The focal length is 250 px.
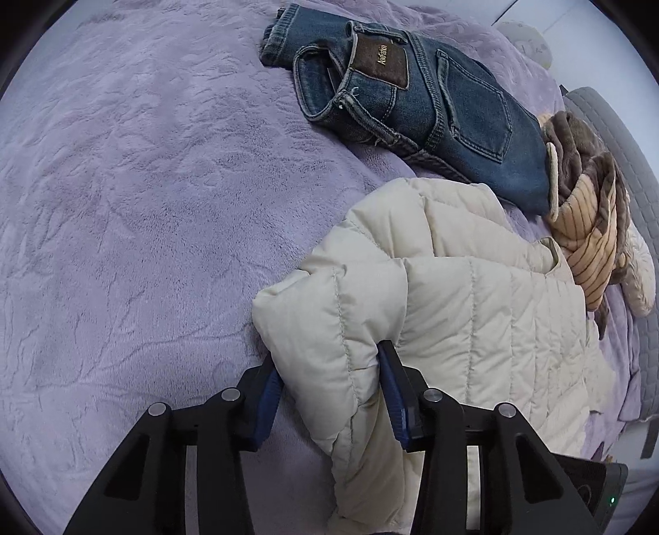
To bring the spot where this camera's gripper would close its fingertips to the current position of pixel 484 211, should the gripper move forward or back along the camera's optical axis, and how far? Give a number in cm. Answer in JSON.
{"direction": "forward", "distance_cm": 2.4}

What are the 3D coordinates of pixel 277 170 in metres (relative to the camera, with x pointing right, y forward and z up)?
(-0.033, 0.141, 0.066)

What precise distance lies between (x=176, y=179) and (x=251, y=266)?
0.233 ft

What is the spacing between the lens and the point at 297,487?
0.322 feet

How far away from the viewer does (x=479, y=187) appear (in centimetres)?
16.2

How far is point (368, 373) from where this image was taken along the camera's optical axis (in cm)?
9.4

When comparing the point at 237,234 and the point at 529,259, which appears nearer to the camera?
the point at 237,234

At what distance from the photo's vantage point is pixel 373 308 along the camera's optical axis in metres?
0.10

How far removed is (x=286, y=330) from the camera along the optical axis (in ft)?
0.28

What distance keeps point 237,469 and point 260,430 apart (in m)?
0.02

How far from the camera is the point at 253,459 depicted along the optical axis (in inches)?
3.78

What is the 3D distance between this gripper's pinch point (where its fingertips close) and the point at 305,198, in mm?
85

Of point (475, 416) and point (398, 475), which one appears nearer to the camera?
point (475, 416)

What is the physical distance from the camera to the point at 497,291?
13.1 centimetres

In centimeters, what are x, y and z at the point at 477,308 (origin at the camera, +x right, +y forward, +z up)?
(7.9, 12.1, -1.5)

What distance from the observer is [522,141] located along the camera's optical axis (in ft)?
0.76

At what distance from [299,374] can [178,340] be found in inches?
2.38

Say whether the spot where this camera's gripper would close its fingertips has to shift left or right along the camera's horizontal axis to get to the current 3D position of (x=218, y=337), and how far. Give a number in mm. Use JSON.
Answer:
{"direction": "left", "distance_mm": 52}

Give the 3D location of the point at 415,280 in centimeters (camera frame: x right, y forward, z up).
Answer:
(3.7, 10.9, 0.0)

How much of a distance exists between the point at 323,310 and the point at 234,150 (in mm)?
117

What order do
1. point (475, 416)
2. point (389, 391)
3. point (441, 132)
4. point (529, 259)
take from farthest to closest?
point (529, 259) → point (441, 132) → point (389, 391) → point (475, 416)

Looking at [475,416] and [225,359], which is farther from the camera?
[225,359]

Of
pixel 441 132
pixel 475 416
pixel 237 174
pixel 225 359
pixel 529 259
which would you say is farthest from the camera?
pixel 529 259

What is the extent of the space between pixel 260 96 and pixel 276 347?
18.5cm

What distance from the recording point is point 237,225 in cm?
12.4

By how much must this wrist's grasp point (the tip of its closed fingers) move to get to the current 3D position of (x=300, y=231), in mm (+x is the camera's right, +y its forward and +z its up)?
(-16, 6, 61)

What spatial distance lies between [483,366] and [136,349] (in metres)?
0.18
